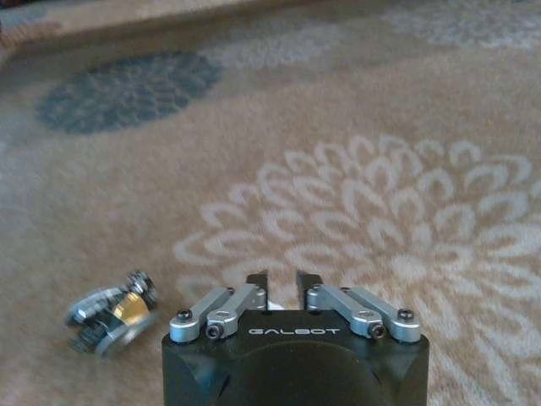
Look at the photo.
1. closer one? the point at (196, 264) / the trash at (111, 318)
trash at (111, 318)
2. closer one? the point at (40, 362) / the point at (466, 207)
point at (40, 362)
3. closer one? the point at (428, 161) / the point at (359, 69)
point at (428, 161)
